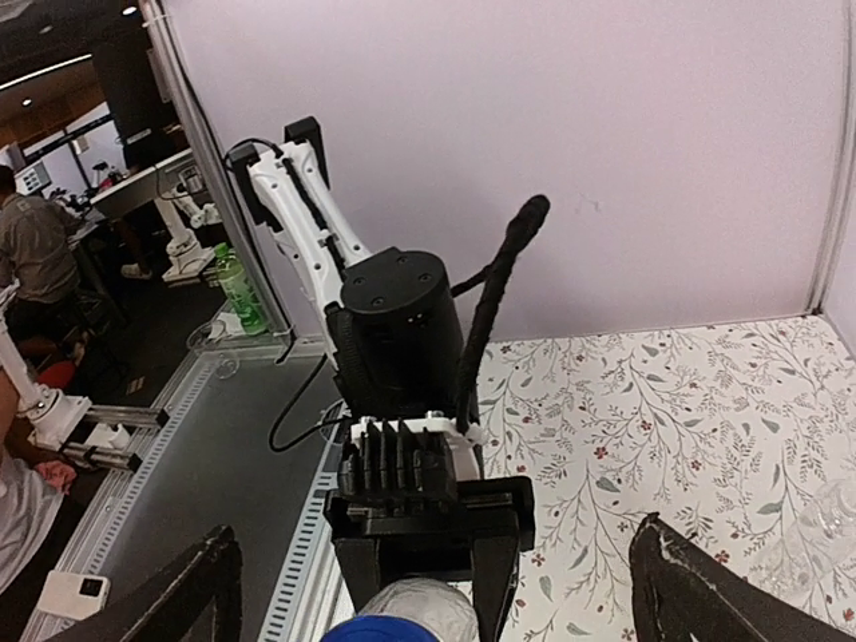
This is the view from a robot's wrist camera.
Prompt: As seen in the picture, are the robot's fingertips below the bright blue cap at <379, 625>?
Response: No.

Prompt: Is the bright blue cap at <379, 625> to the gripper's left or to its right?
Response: That's left.

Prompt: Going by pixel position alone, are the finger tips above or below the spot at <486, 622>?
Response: In the image, the finger tips are above the spot at <486, 622>.

